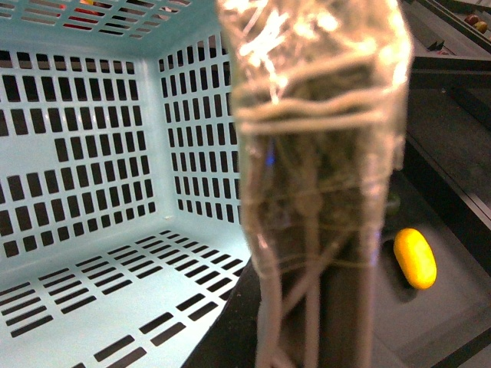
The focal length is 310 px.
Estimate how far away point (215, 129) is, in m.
0.300
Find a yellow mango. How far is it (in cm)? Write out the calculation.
Position in the image: (414, 258)
Opposite edges: (399, 266), (432, 250)
Size in pixels = √((432 - 399)² + (266 - 250)²) = 37 px
Real size ≈ 7.3 cm
Depth = focal length × real size / size in pixels = 310 × 7.3 / 37 = 61.2 cm
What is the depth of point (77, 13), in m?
0.239
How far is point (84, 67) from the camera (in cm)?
29.8
